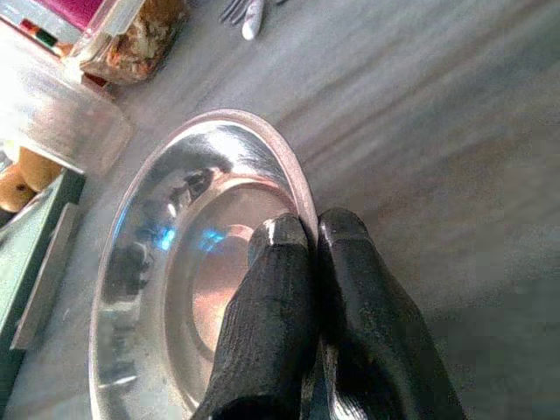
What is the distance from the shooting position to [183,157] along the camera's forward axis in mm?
170

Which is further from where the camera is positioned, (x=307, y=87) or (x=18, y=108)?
(x=18, y=108)

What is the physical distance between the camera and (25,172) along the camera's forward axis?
46.4cm

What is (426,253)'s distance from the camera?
0.099 metres

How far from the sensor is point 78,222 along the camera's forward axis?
13.63 inches

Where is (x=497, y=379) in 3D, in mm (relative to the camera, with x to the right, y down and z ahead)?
(47, 38, 77)

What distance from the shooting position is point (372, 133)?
0.433 feet

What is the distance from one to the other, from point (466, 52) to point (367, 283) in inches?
3.79

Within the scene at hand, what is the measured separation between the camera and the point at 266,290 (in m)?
0.064

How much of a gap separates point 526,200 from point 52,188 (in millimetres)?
457

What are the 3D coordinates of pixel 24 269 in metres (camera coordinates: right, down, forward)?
(-0.246, 0.061, 0.341)

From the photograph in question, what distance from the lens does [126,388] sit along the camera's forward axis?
0.526 ft

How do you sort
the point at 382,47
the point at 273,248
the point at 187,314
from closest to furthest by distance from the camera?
the point at 273,248, the point at 382,47, the point at 187,314

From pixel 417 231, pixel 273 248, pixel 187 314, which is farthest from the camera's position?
pixel 187 314

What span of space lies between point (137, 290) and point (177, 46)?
0.264 metres

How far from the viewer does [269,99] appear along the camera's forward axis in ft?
0.617

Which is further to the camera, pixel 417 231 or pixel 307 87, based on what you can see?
pixel 307 87

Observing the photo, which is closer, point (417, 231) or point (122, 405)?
point (417, 231)

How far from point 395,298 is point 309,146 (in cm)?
9.6

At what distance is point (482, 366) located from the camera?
8.0cm

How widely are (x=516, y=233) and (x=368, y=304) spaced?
51 mm

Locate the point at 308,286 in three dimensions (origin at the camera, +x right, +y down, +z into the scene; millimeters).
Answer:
(5, 16, 69)

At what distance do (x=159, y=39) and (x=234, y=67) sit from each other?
0.607 feet
